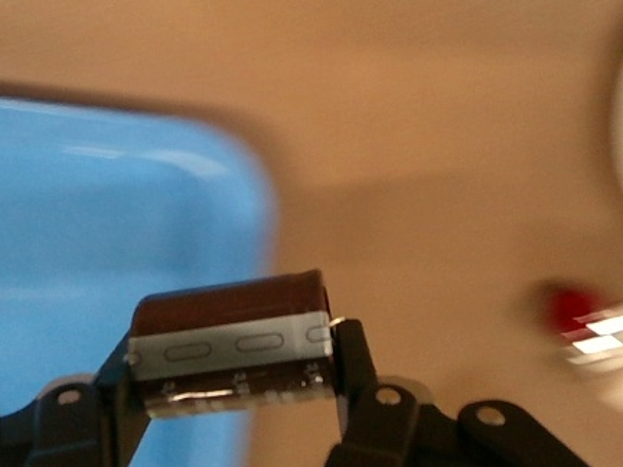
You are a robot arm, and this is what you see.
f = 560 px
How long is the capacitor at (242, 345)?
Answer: 4.8cm
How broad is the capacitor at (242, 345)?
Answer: 2.8cm
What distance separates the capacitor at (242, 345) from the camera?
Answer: 12.5cm
